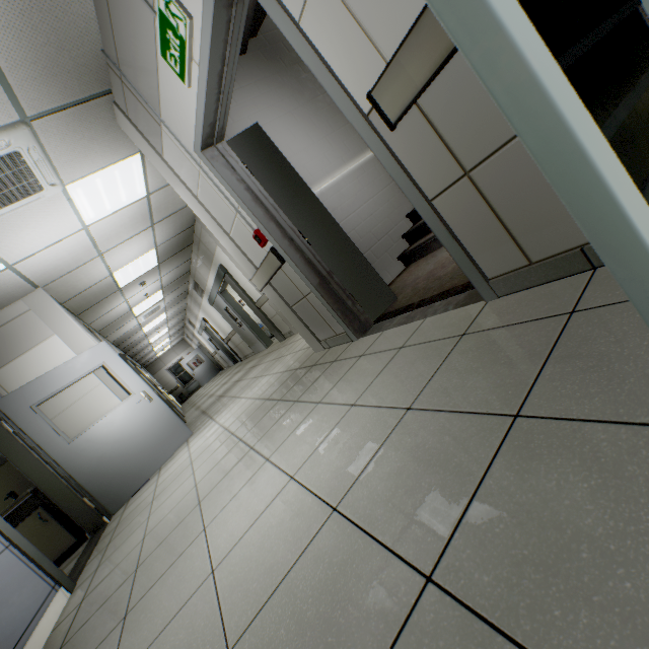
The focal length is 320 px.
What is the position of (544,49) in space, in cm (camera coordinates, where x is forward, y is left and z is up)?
(50, -34, 43)

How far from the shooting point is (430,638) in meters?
0.65

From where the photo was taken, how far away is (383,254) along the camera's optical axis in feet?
14.2

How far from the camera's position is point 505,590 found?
624mm

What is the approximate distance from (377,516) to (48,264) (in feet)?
18.7

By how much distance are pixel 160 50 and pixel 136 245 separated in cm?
461

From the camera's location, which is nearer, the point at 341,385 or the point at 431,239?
the point at 341,385

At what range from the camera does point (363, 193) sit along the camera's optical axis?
14.4ft

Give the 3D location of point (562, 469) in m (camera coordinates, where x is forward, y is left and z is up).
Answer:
(0.74, -0.54, -0.33)

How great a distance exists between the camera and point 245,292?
7.84 meters

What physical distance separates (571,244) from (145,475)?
545 cm

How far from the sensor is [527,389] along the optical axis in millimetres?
1011

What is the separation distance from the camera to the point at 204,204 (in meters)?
3.38

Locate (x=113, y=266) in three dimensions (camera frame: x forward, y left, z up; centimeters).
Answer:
(611, 398, 110)

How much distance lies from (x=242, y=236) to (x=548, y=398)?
296 centimetres

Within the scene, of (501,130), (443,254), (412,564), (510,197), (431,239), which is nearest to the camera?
(412,564)

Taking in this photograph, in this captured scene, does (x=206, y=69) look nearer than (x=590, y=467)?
No

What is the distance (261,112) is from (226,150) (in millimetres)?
1648

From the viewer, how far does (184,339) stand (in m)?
22.4

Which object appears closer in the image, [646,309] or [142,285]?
[646,309]

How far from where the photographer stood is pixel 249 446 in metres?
2.60

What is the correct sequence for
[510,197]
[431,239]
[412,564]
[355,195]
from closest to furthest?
[412,564] → [510,197] → [431,239] → [355,195]

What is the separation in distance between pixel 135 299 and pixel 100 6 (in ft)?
23.7
